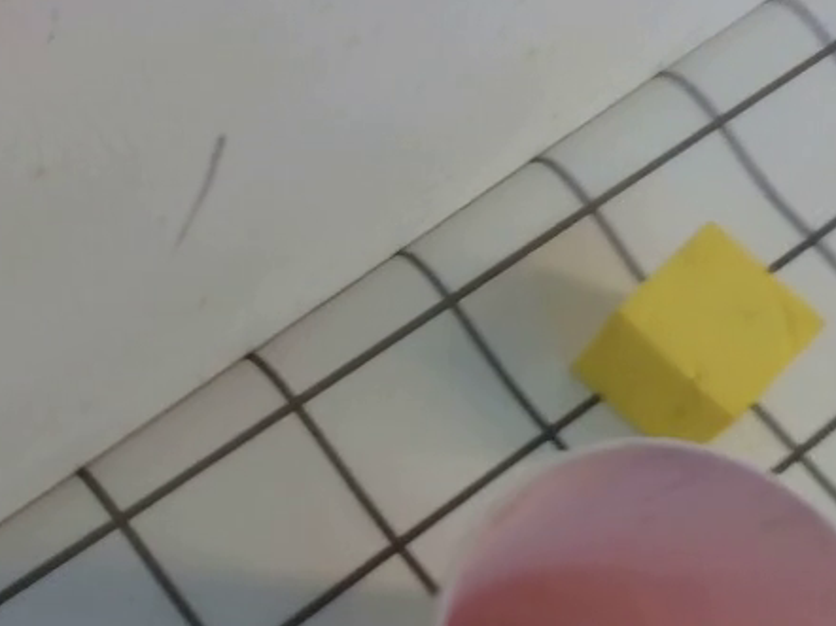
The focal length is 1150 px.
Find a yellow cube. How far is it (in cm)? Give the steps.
Pixel: (700, 331)
Endpoints: (627, 420), (767, 266)
Apparent span = √((767 − 627)² + (420 − 266)²) = 208 px
True span ≈ 4.6 cm
Depth = focal length × true span ÷ apparent span = 1150 × 4.6 ÷ 208 = 25.4 cm
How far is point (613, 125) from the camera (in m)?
0.309
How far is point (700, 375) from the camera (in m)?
0.250
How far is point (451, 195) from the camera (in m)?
0.279
